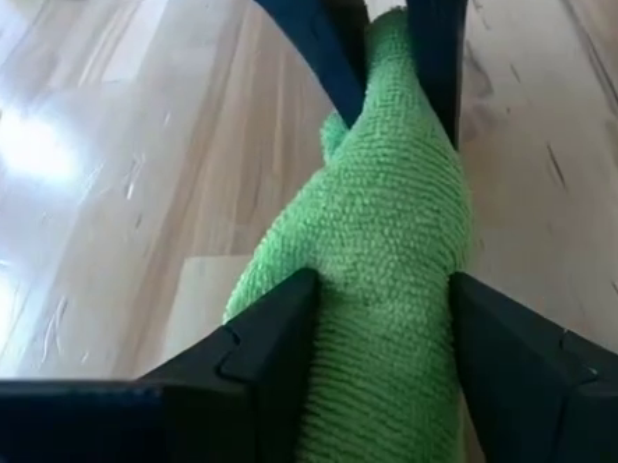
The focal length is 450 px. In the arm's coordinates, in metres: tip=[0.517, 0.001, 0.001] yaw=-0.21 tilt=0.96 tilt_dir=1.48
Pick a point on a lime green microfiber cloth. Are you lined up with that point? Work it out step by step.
Lime green microfiber cloth: at (373, 226)
Where the gripper would land, going straight down: (388, 294)
Error right in the picture ≈ -0.002 m
Error up in the picture ≈ 0.010 m
Picture right, in the arm's axes = (cos(yaw), sin(yaw)) = (cos(-0.21), sin(-0.21)) = (0.978, -0.208)
Picture up, in the arm's axes = (-sin(yaw), cos(yaw)) = (0.208, 0.978)
Move = error right · picture right + error up · picture up = -0.002 · (0.978, -0.208) + 0.010 · (0.208, 0.978) = (0.000, 0.010) m
Goal = tip + move = (0.517, 0.001) + (0.000, 0.010) = (0.517, 0.011) m
Length of the move = √(0.000² + 0.010²) = 0.010 m
Lined up (within 0.02 m)? 0.010 < 0.02, so yes
